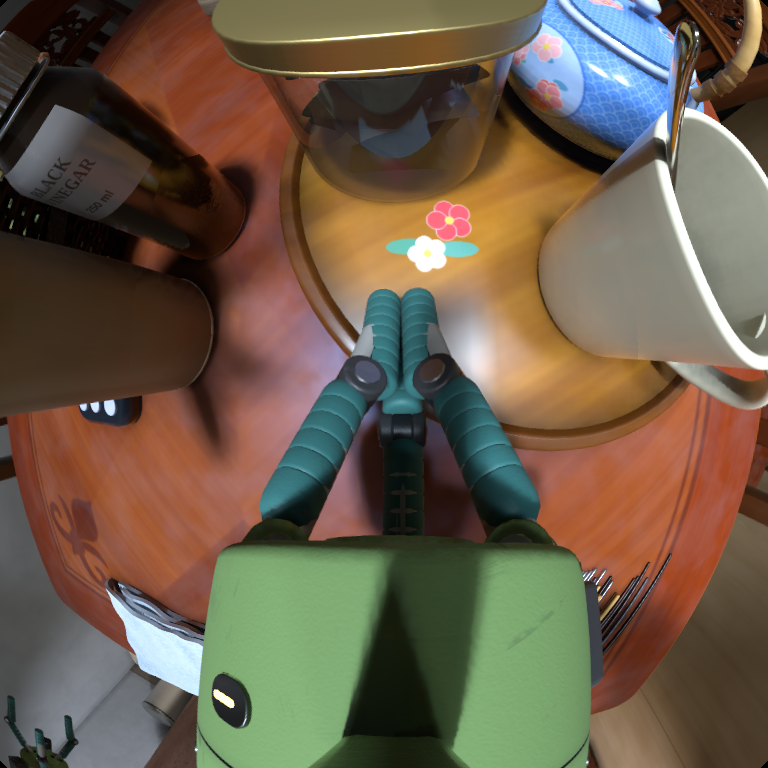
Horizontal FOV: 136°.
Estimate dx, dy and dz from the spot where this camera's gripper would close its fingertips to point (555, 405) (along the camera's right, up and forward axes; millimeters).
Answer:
(76, -35, 14)

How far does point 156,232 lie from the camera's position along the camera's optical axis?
11.8 cm

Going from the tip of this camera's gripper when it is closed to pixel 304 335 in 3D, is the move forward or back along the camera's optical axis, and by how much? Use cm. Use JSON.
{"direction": "forward", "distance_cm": 4.3}

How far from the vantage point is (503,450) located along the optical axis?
0.067 m

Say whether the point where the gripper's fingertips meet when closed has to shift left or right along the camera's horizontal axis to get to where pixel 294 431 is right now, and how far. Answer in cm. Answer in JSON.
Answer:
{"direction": "left", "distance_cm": 5.7}

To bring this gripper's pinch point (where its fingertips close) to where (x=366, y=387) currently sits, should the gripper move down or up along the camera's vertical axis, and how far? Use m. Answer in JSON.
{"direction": "down", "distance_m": 0.025}

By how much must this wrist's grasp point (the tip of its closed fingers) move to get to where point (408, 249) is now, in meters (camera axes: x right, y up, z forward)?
(0.004, 0.038, 0.015)

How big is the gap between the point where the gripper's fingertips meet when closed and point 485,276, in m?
0.049

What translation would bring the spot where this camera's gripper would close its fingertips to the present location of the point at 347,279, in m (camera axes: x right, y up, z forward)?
(-0.024, 0.025, 0.018)

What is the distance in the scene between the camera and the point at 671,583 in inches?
6.37

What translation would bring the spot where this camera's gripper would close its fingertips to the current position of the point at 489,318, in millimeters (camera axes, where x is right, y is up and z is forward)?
(41, 6, 14)

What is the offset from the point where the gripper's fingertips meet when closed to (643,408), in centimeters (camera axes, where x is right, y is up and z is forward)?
(13.3, -3.7, 0.8)

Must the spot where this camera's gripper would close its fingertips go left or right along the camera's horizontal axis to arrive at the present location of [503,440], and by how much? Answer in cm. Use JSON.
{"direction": "right", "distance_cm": 2.0}

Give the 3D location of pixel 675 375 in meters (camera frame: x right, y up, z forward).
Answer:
(0.167, 0.005, 0.133)

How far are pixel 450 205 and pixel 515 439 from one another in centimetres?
11.5

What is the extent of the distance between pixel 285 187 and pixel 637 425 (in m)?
0.220

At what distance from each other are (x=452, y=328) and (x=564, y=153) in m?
0.126

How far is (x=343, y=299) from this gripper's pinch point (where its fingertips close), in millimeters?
35

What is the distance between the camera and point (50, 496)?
213 mm

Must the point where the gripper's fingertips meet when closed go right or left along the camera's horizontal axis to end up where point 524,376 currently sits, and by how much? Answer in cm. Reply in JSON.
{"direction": "right", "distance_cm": 5.9}
